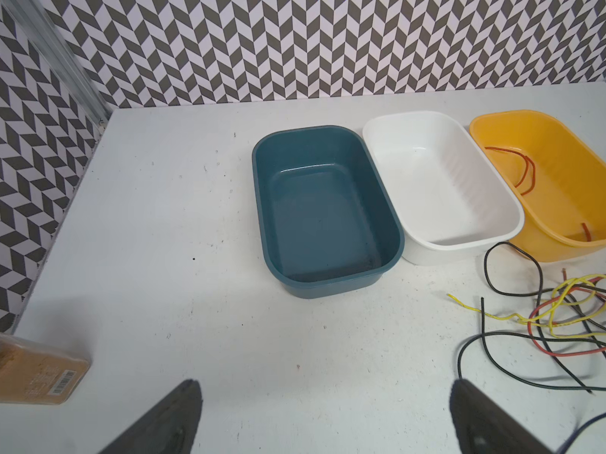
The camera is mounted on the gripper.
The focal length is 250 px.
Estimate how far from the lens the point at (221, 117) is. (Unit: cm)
54 centimetres.

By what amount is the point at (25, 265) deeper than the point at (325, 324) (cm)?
7 centimetres.

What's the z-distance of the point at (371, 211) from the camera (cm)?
36 centimetres.

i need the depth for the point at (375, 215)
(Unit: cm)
34 centimetres.

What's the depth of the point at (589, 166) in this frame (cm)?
37 centimetres.

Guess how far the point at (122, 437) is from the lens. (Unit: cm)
6 centimetres.

